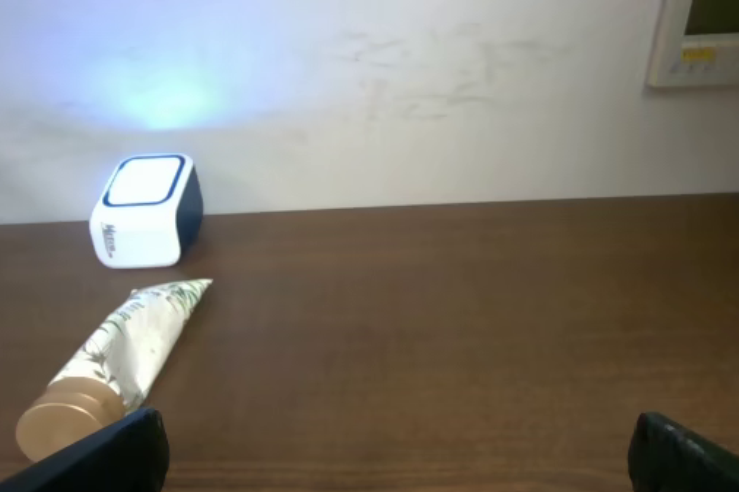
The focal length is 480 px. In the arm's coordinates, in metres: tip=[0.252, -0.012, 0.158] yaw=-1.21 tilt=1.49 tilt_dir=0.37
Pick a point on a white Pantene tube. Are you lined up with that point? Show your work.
White Pantene tube: at (100, 387)
Going straight down, the gripper lands: below the image
Offset right in the image ≈ -0.193 m
Offset up in the image ≈ 0.152 m
Image right, in the arm's axes = (cos(yaw), sin(yaw)) = (cos(-1.21), sin(-1.21)) = (0.353, -0.936)
Image up, in the arm's axes = (-sin(yaw), cos(yaw)) = (0.936, 0.353)
Move = offset right × image right + offset up × image up = -0.193 × (0.353, -0.936) + 0.152 × (0.936, 0.353) = (0.074, 0.234) m
Target = tip + move = (0.252, -0.012) + (0.074, 0.234) = (0.326, 0.222) m
Length of the move = √(0.074² + 0.234²) = 0.245 m
Lined up (within 0.02 m)? 0.245 ≥ 0.02, so no
